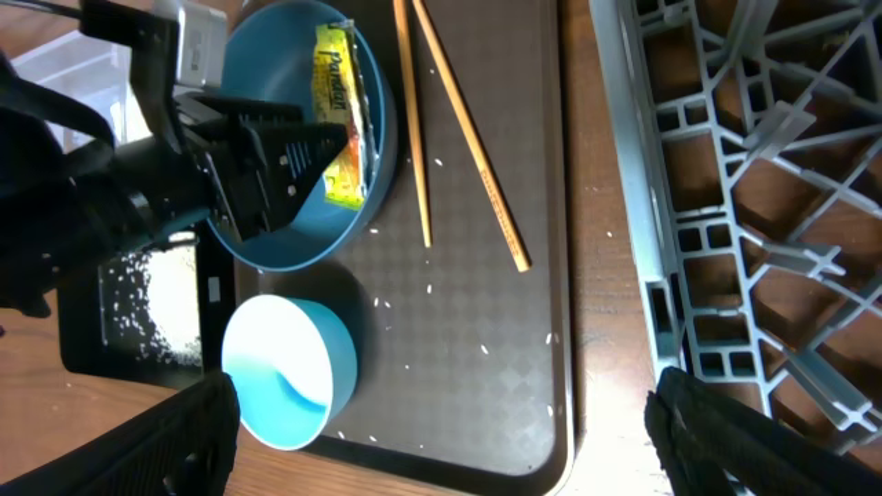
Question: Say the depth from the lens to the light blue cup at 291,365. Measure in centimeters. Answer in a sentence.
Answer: The picture puts the light blue cup at 291,365 at a depth of 39.5cm.

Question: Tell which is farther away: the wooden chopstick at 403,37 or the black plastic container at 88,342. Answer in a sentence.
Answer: Given the wooden chopstick at 403,37 and the black plastic container at 88,342, the farther one from the lens is the black plastic container.

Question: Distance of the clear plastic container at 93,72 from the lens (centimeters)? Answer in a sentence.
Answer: The depth at the clear plastic container at 93,72 is 44.5cm.

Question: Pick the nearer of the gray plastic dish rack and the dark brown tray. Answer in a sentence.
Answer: Of the gray plastic dish rack and the dark brown tray, the camera is closer to the gray plastic dish rack.

